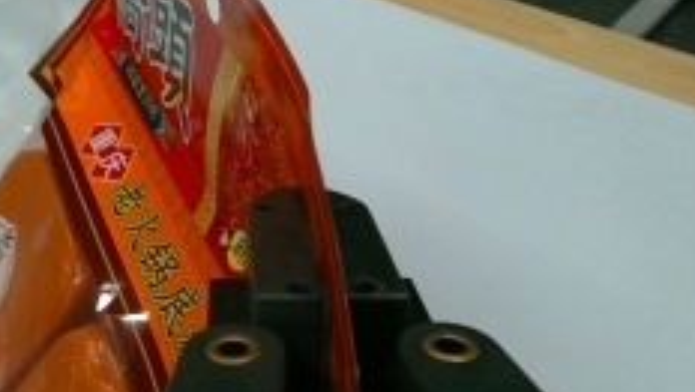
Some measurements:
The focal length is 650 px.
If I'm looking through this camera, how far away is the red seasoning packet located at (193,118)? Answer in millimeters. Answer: about 152 millimeters
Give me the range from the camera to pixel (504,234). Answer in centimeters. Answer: about 30.7 centimeters
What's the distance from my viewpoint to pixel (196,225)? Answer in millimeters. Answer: about 153 millimeters
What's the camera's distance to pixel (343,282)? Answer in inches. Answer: about 3.2 inches
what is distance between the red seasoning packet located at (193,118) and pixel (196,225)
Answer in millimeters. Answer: about 26 millimeters
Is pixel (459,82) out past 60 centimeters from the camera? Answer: nope
